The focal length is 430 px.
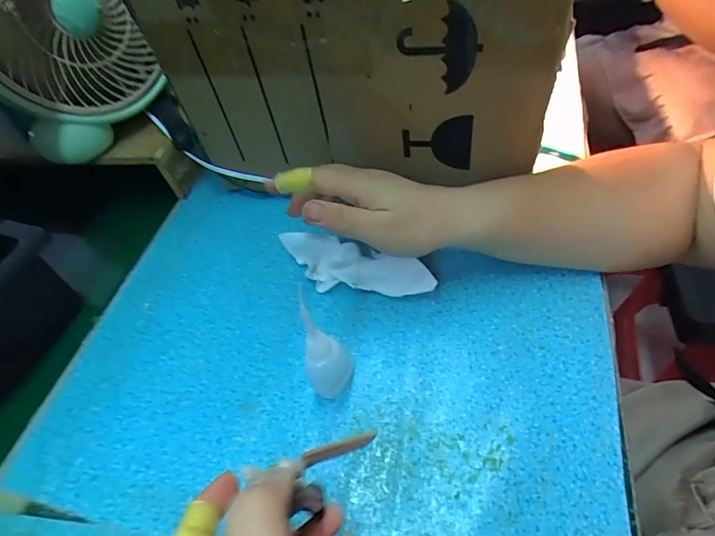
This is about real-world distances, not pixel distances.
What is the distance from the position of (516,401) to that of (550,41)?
0.802 feet

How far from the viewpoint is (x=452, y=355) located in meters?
0.327

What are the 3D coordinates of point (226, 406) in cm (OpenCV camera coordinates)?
(-10.1, 10.6, 33.0)

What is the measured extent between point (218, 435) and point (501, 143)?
32.1 cm

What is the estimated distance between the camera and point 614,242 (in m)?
0.324

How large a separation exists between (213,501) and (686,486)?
0.355 m

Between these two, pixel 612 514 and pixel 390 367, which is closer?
pixel 612 514

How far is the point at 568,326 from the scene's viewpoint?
1.079ft

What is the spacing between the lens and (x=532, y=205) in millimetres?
314

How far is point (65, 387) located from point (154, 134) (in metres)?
0.269

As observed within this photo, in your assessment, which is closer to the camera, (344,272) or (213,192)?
(344,272)

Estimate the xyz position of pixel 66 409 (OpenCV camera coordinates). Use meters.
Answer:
(-0.237, 0.115, 0.349)

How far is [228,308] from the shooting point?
0.389 metres

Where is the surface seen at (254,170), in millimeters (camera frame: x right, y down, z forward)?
(-108, -102, 450)

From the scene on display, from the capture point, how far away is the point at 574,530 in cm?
25.0

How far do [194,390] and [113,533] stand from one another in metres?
0.102

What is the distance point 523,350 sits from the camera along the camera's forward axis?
0.322 meters

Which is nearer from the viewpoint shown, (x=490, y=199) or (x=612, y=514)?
(x=612, y=514)

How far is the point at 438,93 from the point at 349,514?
0.994 feet

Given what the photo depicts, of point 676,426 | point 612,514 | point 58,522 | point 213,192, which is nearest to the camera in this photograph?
point 612,514

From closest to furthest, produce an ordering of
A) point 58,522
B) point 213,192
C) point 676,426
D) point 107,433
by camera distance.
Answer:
1. point 58,522
2. point 107,433
3. point 676,426
4. point 213,192

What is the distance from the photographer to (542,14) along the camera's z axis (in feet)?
0.873

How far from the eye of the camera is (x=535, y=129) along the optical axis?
349 millimetres
